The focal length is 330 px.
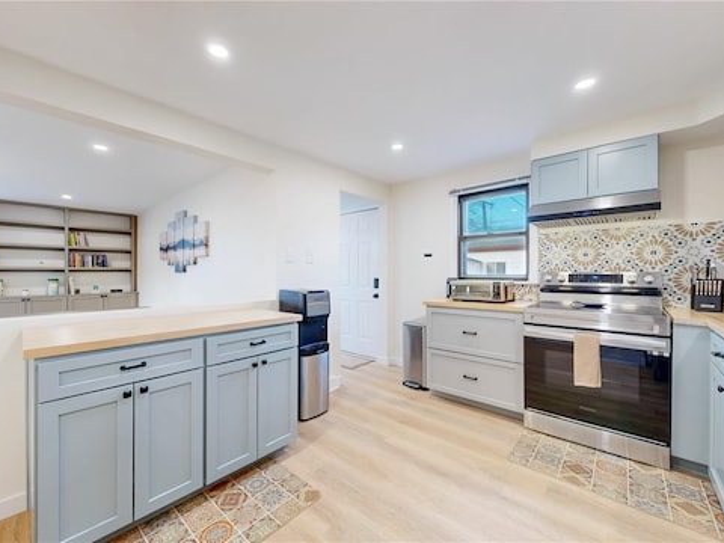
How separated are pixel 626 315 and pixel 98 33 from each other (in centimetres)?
338

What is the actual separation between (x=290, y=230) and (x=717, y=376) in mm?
2957

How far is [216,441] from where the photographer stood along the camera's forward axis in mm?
1758

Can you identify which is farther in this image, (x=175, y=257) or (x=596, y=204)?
(x=175, y=257)

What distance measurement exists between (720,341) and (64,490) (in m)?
3.10

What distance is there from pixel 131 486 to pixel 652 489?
2.69 meters

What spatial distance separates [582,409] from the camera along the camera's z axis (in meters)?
2.35

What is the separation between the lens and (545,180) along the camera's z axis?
2.86m

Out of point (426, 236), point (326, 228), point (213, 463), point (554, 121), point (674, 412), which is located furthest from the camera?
point (426, 236)

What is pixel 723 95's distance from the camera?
2.14 meters

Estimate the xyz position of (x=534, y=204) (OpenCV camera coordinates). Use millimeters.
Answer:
(1474, -577, 2916)

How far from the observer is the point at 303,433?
2484 mm

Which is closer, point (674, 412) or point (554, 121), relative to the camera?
point (674, 412)

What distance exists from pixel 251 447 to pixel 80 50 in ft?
7.62

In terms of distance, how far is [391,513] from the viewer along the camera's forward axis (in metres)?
1.69

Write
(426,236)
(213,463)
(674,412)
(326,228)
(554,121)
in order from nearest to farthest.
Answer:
(213,463) < (674,412) < (554,121) < (326,228) < (426,236)

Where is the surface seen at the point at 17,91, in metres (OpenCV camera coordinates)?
(-1.80, -0.94, 1.64)

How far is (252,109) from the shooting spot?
7.44ft

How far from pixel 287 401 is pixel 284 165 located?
2034mm

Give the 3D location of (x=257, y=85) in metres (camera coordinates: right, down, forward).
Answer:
(-0.64, -1.13, 1.98)

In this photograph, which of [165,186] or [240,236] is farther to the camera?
[165,186]

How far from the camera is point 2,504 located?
5.19ft

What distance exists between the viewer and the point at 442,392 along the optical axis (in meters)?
3.14
